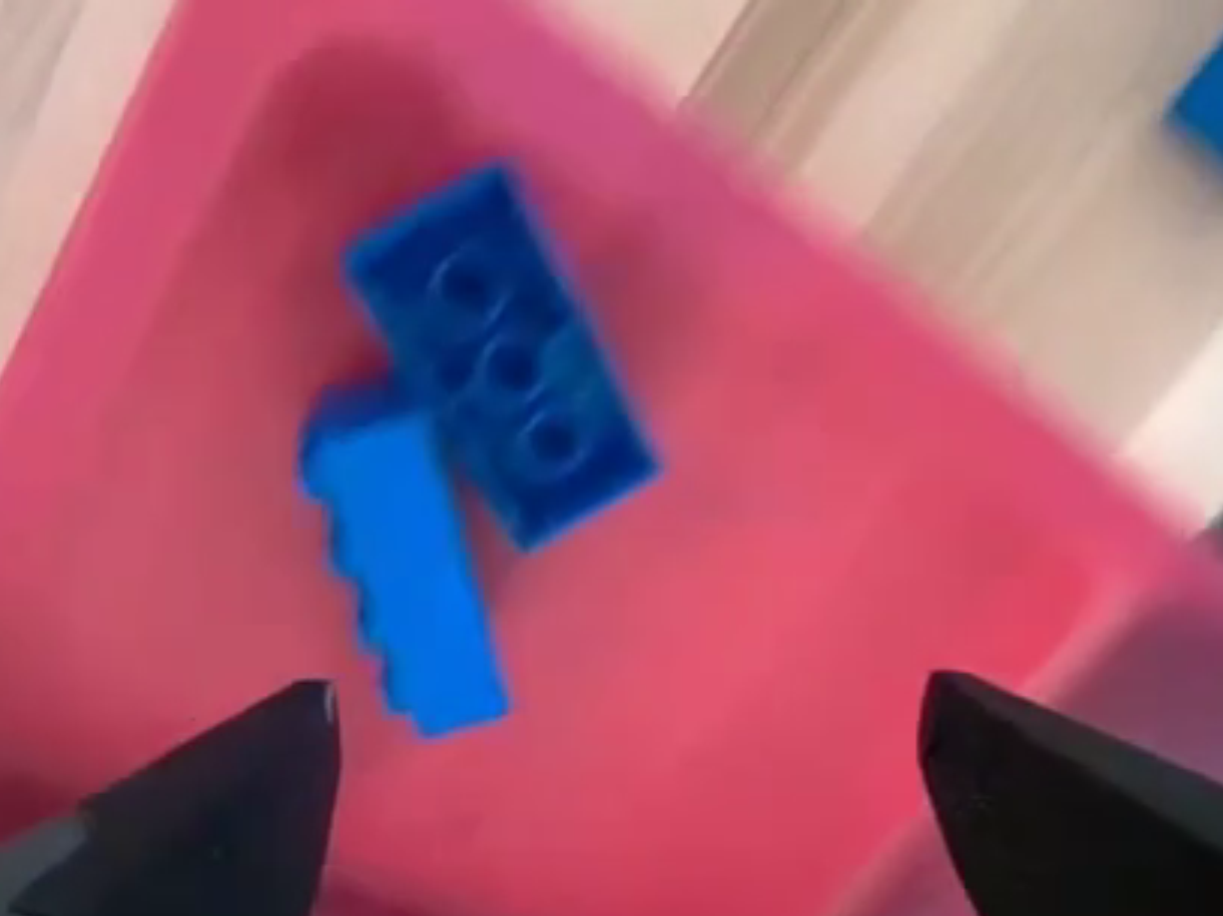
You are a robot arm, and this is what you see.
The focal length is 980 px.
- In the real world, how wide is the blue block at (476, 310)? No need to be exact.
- approx. 3 cm
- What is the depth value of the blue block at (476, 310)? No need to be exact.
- approx. 17 cm
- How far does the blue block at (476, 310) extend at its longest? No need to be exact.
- approx. 6 cm
